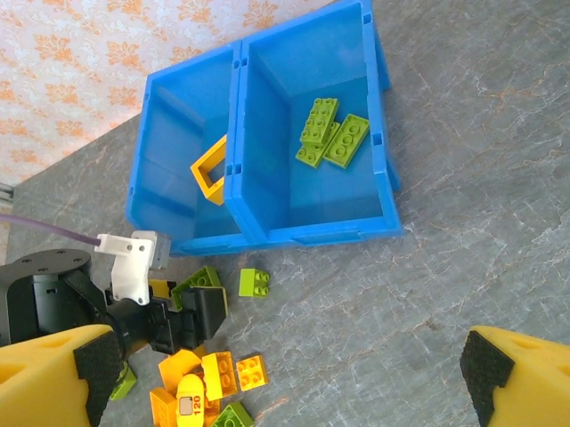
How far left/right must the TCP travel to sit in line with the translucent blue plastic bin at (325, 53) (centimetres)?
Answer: right by 4.4 centimetres
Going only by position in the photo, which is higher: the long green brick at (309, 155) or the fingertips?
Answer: the long green brick at (309, 155)
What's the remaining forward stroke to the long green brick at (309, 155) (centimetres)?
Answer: around 35.6 centimetres
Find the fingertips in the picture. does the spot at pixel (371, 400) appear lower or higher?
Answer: lower
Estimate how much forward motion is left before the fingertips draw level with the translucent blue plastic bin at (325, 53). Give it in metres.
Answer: around 0.390 metres
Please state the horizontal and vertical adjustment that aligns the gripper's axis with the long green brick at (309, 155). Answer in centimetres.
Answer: right by 2.6 centimetres, down by 5.7 centimetres
